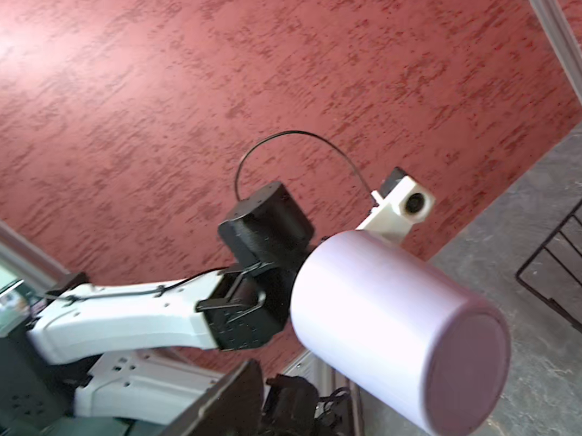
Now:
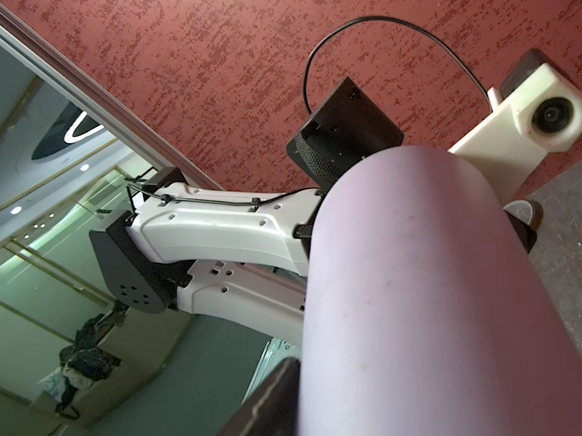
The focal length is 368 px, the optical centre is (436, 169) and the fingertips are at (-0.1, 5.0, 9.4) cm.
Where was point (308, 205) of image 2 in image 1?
[209, 284]
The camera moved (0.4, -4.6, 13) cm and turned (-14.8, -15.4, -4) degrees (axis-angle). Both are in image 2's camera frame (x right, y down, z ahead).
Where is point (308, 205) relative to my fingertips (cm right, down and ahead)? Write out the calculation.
In image 1: (209, 284)
Lens distortion: small, but non-square pixels can throw off triangulation
Estimated depth: about 32.9 cm
Right of the camera: about -11.5 cm
Down from the camera: about 3.0 cm
Offset = (right, down, depth) - fingertips = (-11.5, 3.0, 32.9) - (-0.1, 5.0, 9.4) = (-11.4, -2.0, 23.5) cm
Between the fingers? no
